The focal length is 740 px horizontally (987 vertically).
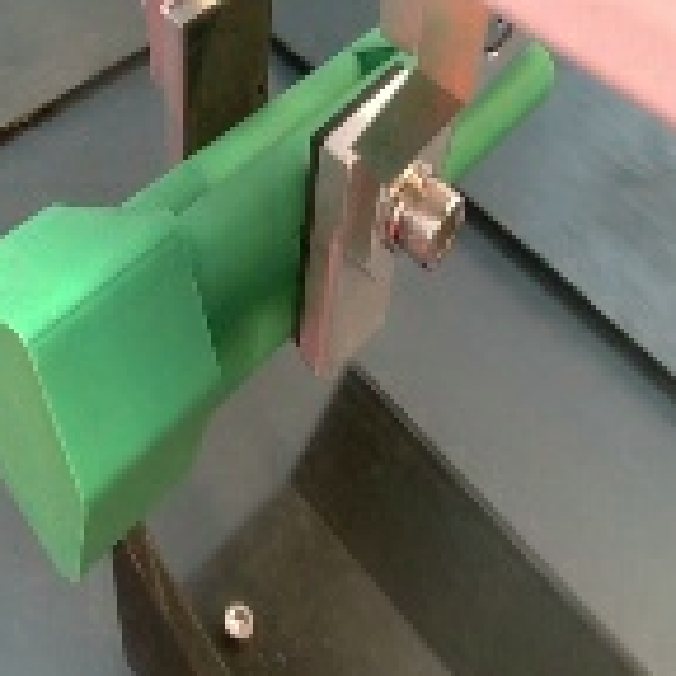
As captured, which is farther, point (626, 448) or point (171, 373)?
point (626, 448)

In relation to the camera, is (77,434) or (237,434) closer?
(77,434)

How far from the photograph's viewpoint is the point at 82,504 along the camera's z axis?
3.26 inches

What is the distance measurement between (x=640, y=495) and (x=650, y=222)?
9.0cm

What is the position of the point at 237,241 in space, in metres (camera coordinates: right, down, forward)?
(-0.016, -0.011, 0.112)

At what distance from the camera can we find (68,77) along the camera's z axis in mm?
371

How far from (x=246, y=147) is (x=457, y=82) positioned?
0.109ft

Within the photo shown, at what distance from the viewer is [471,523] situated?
243 millimetres

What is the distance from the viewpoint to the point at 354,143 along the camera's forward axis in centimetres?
10.9

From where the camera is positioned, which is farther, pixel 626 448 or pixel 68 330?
pixel 626 448

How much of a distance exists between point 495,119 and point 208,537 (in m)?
0.151

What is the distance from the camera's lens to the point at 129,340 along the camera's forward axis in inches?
3.36

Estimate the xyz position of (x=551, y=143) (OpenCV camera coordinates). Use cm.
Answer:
(9.5, -6.5, 35.5)

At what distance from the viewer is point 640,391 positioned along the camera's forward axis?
0.332m

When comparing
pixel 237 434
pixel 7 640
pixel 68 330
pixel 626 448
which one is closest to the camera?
pixel 68 330

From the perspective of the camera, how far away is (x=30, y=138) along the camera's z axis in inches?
14.17

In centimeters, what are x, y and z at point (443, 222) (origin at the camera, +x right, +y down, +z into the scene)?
(1.5, -1.2, 10.9)

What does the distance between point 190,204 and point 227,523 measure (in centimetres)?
17.1

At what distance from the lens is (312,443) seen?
268 mm

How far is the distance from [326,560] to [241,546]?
1.17 inches

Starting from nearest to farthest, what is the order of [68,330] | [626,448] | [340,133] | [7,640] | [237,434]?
[68,330]
[340,133]
[7,640]
[237,434]
[626,448]

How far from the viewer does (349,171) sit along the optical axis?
106mm

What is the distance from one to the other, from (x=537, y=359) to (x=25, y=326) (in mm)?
282
